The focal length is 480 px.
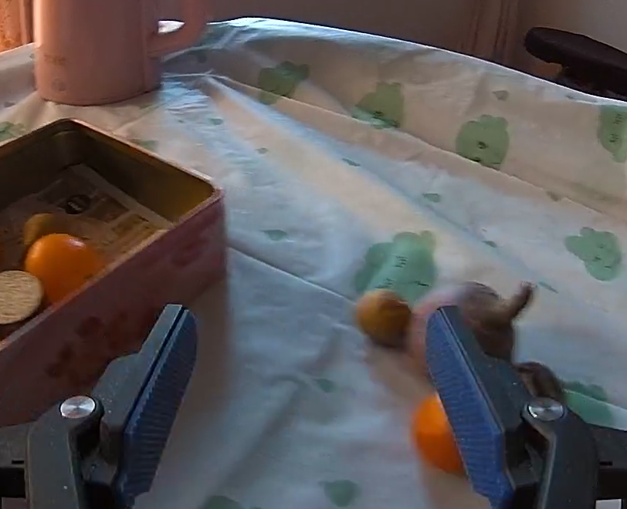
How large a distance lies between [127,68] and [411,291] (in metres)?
0.333

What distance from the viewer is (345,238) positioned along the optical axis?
0.900 feet

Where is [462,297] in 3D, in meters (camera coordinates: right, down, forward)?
(0.060, 0.018, 0.187)

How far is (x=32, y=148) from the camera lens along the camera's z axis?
0.261m

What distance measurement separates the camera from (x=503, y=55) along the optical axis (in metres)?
2.081

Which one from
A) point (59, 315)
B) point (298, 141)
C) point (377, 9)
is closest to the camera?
point (59, 315)

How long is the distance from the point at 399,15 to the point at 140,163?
5.730 feet

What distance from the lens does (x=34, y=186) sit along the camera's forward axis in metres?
0.276

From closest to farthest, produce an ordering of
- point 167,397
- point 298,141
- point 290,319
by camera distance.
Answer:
point 167,397
point 290,319
point 298,141

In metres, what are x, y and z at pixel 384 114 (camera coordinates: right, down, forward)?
(0.060, -0.118, 0.386)

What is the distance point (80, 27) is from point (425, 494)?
432 millimetres

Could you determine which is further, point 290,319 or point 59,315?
point 290,319

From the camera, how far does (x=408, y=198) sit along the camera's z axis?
0.304 metres

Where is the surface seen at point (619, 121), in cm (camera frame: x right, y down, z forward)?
(26.3, -10.5, 33.2)

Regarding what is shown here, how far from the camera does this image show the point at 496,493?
0.228 ft

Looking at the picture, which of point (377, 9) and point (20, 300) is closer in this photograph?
point (20, 300)

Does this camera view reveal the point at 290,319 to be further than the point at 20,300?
Yes

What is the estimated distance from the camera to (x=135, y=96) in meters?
0.418

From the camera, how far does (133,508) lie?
14.4 centimetres

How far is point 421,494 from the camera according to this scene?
0.526 ft

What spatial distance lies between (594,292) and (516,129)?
0.527 ft

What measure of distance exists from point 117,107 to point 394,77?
0.836 ft
